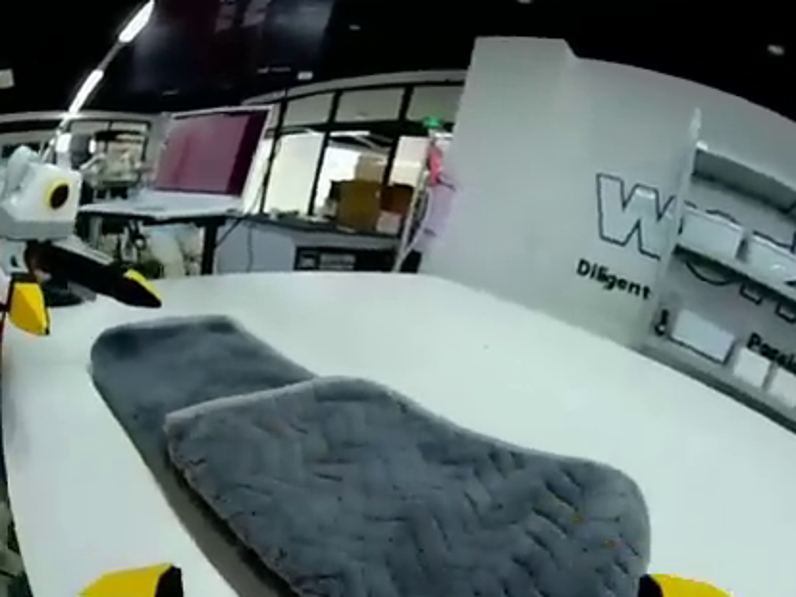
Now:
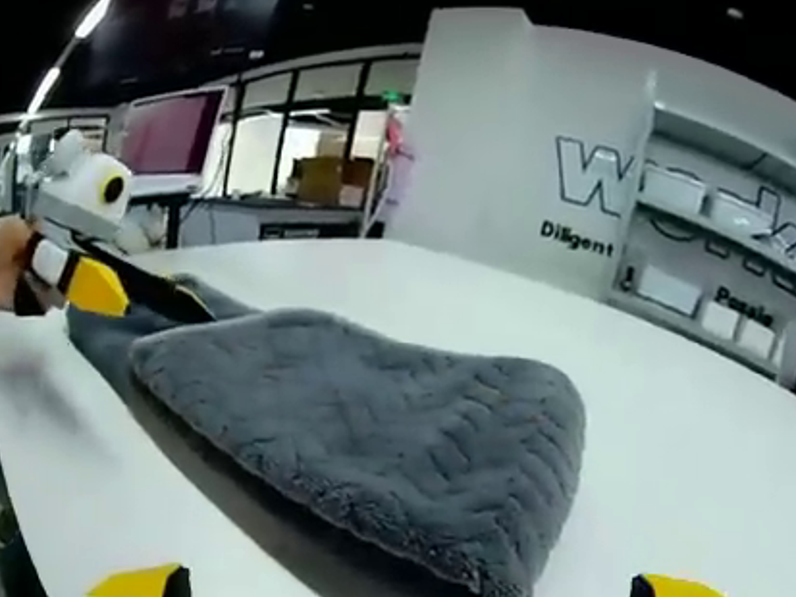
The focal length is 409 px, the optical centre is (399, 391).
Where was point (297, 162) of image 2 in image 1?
[335, 184]
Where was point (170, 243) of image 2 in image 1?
[205, 267]
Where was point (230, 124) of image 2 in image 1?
[271, 140]
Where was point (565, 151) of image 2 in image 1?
[605, 188]
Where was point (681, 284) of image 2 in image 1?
[715, 329]
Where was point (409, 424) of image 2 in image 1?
[481, 547]
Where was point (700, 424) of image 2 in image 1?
[742, 503]
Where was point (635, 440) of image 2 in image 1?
[683, 528]
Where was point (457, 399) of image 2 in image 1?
[529, 514]
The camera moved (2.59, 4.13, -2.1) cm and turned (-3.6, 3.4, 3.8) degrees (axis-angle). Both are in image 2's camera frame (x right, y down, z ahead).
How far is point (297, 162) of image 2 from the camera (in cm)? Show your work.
In image 1: (335, 184)
Lens distortion: too large to triangulate
Estimated depth: about 330.4 cm
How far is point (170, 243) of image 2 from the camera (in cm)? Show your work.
In image 1: (205, 267)
Lens distortion: too large to triangulate
Estimated depth: about 89.5 cm
